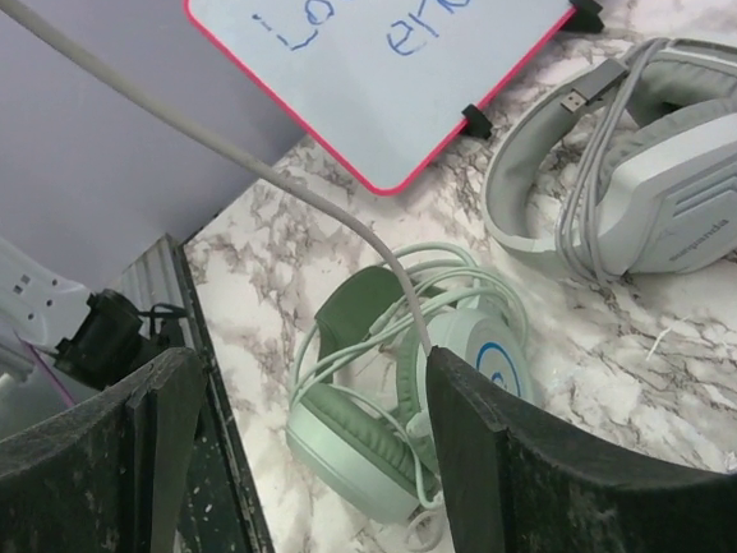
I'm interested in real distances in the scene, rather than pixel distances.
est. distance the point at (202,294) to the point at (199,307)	0.7 in.
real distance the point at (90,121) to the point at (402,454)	24.4 in.
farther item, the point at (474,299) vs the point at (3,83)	The point at (3,83).
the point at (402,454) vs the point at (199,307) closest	The point at (402,454).
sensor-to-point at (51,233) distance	29.5 in.
